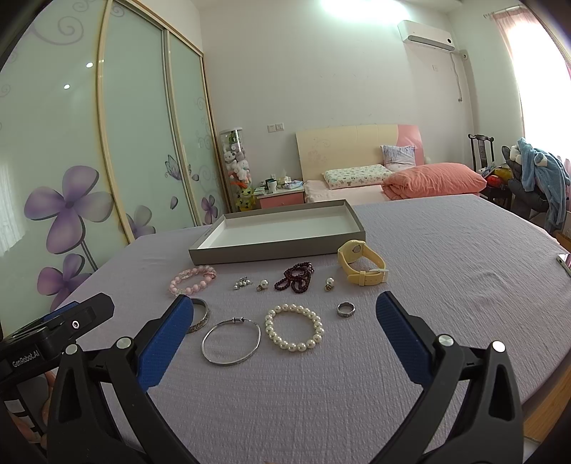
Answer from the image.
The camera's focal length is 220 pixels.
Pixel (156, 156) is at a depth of 122 cm.
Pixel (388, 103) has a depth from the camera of 203 cm.
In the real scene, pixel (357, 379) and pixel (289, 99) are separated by 249 cm, point to point.
